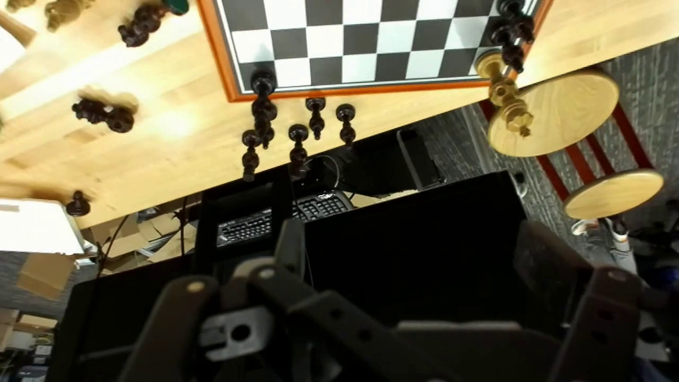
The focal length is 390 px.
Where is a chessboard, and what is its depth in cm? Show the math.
Location: (340, 46)
Edges: (212, 50), (487, 50)
Span in the image = 487 - 212 = 275 px
True span ≈ 31.6 cm
Depth = focal length × true span / span in the image = 390 × 31.6 / 275 = 44.8 cm
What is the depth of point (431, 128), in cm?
219.6
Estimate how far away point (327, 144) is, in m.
0.602
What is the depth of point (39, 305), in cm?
341.1
